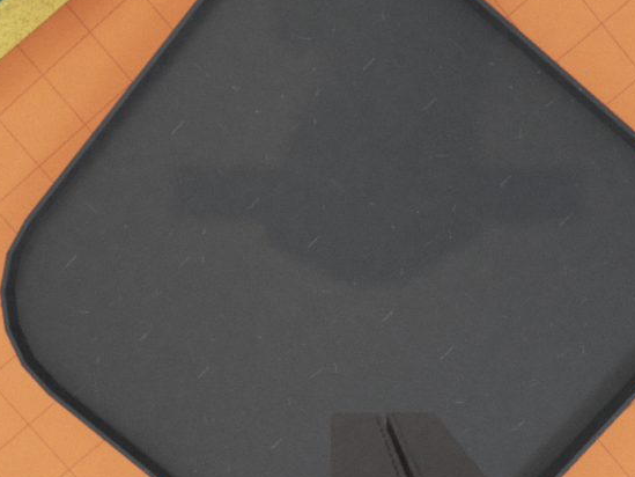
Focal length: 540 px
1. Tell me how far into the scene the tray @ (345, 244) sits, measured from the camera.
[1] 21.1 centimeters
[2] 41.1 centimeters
1
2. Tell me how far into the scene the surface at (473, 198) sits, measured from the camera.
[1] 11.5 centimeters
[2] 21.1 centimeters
2
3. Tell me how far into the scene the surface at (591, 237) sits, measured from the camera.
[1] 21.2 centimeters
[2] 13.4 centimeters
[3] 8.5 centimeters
1
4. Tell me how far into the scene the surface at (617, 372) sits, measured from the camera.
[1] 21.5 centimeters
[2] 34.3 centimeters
1
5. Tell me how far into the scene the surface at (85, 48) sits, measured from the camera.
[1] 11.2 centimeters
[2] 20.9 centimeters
2
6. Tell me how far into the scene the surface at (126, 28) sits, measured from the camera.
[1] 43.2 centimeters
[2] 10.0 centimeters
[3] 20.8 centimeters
3
